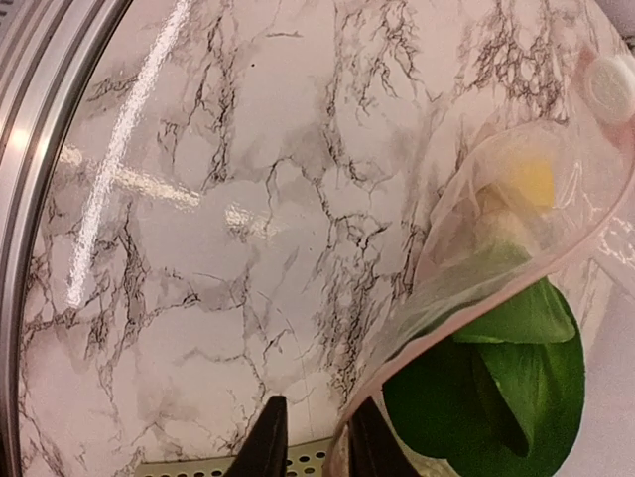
The depth at the spot at pixel 453,231 is 0.281 m.
Depth-wise, the spot at pixel 437,22 exceeds the spot at pixel 30,169 by 0.074 m.
Comparing the spot at pixel 175,52 with the spot at pixel 465,60, the nearer to the camera is the spot at pixel 175,52.
The range from the camera to the spot at pixel 165,407 is 0.233 m.
Looking through the camera, the spot at pixel 341,151 is about 0.249 m away.
